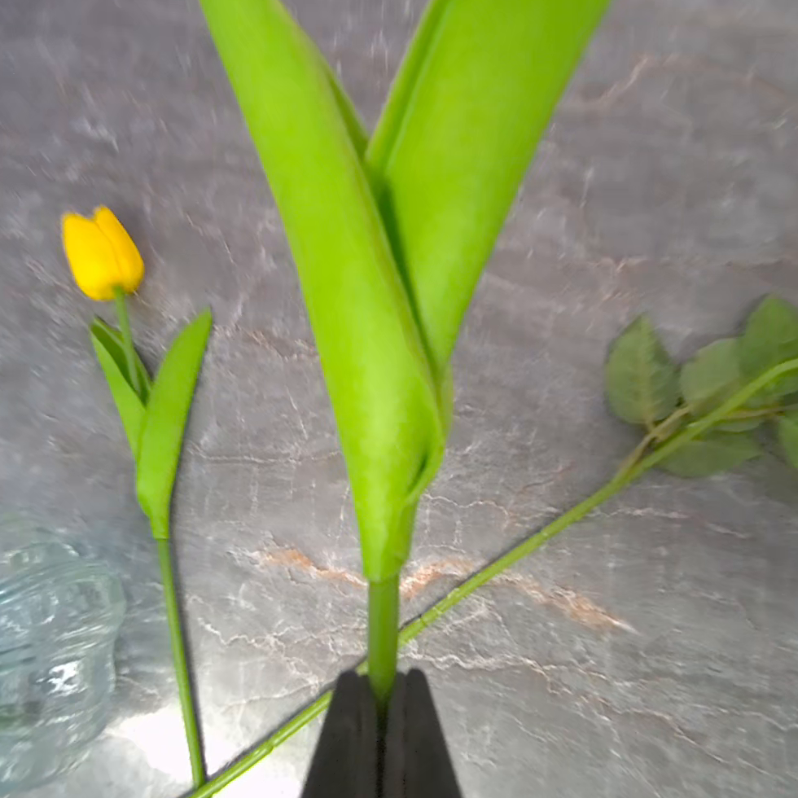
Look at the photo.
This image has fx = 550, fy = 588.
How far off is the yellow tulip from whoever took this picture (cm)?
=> Along the camera's viewing axis, the yellow tulip is 28.4 cm out.
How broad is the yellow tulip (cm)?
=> The yellow tulip measures 3.3 cm across.
